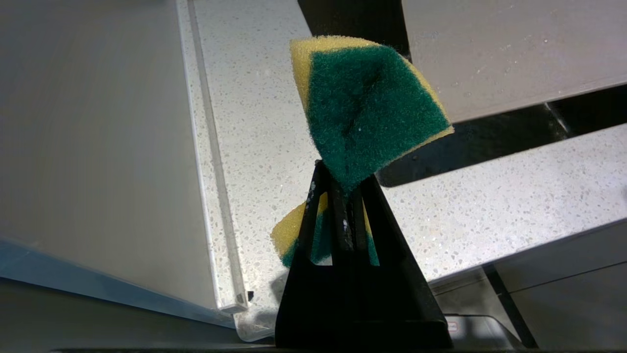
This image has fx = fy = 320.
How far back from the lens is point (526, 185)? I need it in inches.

About 13.1 inches.

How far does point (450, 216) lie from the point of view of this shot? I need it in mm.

About 320 millimetres.

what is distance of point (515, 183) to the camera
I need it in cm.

About 33.3 centimetres.

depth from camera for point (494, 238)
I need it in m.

About 0.309 metres.

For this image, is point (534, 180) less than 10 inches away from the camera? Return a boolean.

False

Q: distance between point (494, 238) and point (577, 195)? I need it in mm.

About 105 millimetres.

